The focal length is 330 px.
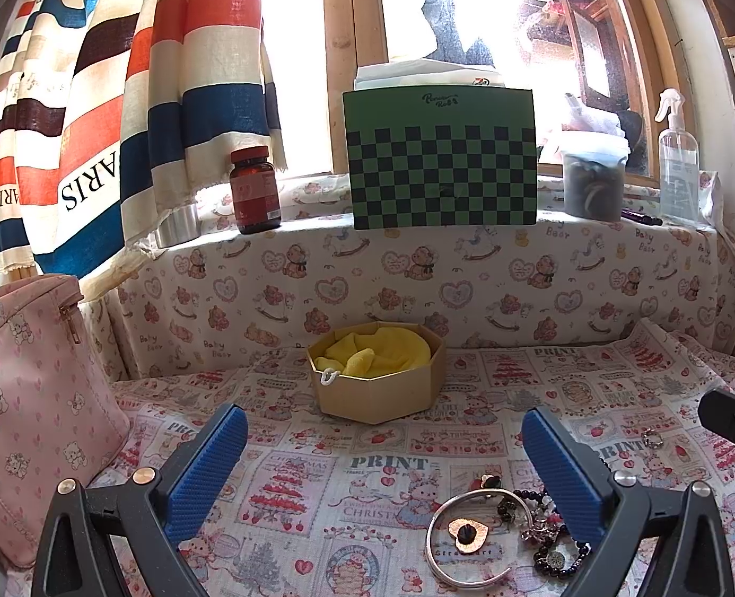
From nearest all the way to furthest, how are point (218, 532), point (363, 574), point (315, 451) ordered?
1. point (363, 574)
2. point (218, 532)
3. point (315, 451)

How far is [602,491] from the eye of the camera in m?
0.050

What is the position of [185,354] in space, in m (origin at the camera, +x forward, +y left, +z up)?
(0.417, 0.266, -0.078)

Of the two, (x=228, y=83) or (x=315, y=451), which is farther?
(x=228, y=83)

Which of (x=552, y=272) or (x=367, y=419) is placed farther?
(x=552, y=272)

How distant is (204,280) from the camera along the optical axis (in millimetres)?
368

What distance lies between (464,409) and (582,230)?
22.9cm

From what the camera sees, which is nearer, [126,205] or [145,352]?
[126,205]

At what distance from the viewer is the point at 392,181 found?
27.9cm

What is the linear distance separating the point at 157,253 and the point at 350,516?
15.48 inches

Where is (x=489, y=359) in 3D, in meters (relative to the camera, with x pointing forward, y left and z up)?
(0.328, -0.130, -0.065)

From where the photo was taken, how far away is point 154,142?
0.826ft

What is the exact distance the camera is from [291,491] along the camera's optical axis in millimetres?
181

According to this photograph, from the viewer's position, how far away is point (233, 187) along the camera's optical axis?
34.6 centimetres

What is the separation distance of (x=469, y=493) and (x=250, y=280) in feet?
1.017

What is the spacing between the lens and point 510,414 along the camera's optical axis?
0.237 metres

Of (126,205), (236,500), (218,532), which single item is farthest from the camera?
(126,205)

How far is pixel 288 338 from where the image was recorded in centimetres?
38.3

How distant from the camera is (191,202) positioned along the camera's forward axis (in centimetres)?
32.5

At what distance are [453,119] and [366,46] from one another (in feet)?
0.921

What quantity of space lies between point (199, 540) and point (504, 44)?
1072 mm

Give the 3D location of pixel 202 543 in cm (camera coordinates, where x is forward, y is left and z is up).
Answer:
(14.1, 10.6, -15.1)

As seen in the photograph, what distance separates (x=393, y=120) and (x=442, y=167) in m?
0.061
